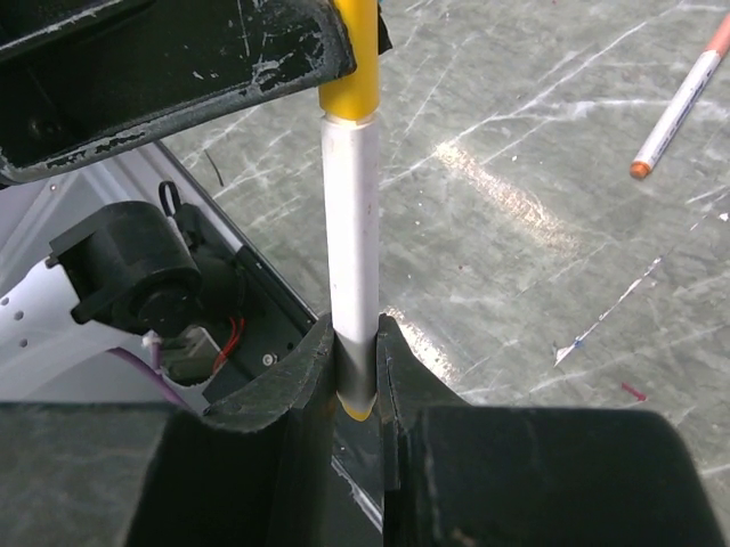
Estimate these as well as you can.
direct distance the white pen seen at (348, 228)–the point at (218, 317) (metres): 0.315
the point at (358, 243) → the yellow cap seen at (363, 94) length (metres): 0.034
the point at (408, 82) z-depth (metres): 0.386
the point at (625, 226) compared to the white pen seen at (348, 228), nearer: white pen seen at (348, 228)
